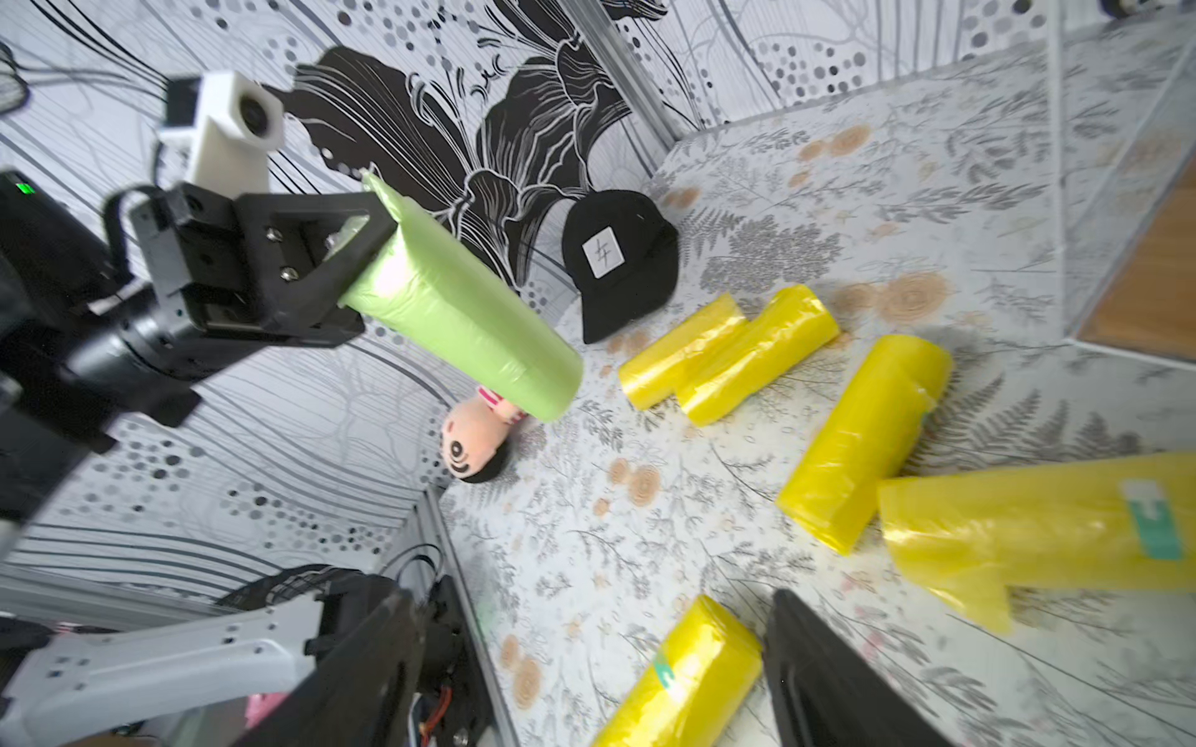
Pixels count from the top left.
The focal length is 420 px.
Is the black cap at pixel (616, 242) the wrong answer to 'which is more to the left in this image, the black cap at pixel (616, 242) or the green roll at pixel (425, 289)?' Yes
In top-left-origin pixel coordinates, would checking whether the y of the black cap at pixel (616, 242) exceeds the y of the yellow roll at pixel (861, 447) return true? No
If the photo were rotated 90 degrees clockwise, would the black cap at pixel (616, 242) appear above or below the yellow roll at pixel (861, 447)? Above
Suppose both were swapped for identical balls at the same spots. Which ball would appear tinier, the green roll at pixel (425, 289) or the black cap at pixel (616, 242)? The black cap
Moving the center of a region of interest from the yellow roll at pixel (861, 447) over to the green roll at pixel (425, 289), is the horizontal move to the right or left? Left
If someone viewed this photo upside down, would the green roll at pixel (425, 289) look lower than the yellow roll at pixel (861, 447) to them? Yes
